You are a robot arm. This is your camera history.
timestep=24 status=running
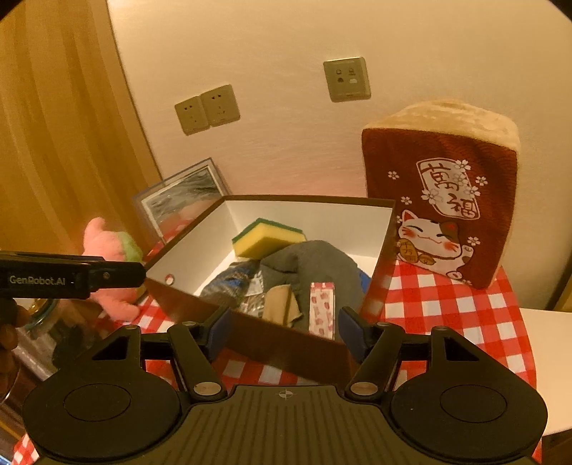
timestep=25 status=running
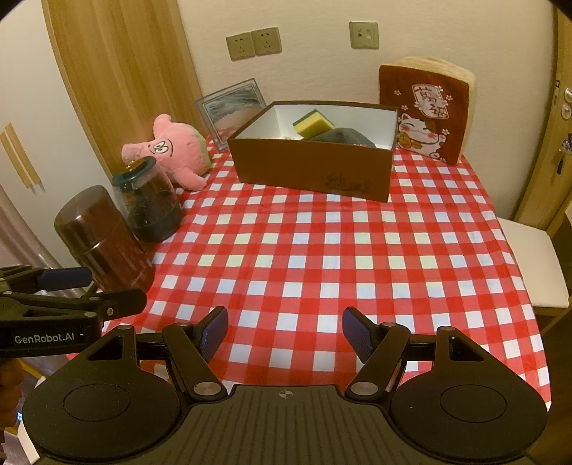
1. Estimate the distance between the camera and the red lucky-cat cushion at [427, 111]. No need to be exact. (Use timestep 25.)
501 mm
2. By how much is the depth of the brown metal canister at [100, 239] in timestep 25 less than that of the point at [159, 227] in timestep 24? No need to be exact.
247 mm
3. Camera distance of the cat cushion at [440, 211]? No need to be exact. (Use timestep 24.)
319 mm
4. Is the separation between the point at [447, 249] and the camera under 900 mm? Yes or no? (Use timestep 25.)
yes
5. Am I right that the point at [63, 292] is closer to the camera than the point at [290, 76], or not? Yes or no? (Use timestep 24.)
yes
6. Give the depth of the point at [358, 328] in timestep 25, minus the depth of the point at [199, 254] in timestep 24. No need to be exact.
-382 mm
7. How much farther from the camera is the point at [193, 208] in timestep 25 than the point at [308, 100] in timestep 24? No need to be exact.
79 mm
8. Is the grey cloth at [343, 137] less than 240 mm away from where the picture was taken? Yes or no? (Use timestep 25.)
no
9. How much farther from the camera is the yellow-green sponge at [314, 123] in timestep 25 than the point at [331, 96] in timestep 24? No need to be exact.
86 mm
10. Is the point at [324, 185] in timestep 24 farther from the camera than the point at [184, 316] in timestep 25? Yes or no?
yes
